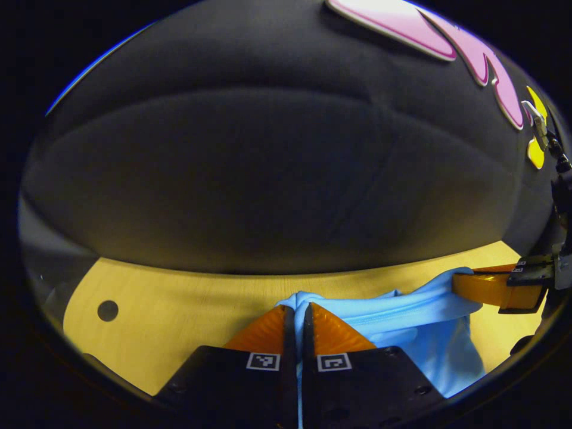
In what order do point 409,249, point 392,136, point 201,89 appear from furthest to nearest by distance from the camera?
point 409,249 → point 392,136 → point 201,89

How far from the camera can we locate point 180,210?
0.144 m

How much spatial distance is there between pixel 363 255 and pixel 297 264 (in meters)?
0.083

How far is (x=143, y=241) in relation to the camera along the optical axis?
0.176 metres

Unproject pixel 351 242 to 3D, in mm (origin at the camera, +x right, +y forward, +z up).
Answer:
(69, 194, -33)

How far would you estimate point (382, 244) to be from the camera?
0.204 meters

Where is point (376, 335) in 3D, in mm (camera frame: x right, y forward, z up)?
(94, 151, -150)

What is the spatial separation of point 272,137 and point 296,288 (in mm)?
217

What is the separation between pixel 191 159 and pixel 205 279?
0.209 meters

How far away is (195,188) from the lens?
5.12 inches

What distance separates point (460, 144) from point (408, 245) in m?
0.165

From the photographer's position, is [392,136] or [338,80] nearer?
[338,80]

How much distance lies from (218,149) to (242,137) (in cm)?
1.8

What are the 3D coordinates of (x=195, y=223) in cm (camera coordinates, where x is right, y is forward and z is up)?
(-8.0, 15.7, -0.8)

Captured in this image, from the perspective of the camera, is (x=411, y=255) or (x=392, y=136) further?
(x=411, y=255)

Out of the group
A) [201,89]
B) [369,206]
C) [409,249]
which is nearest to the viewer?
[201,89]

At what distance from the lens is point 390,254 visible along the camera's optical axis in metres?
0.228

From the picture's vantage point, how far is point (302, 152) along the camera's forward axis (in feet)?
0.380

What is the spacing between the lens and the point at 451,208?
166 millimetres

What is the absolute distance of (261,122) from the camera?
100 millimetres

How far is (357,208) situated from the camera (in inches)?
6.09

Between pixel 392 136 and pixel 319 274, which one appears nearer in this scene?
pixel 392 136

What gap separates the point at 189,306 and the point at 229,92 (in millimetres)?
261
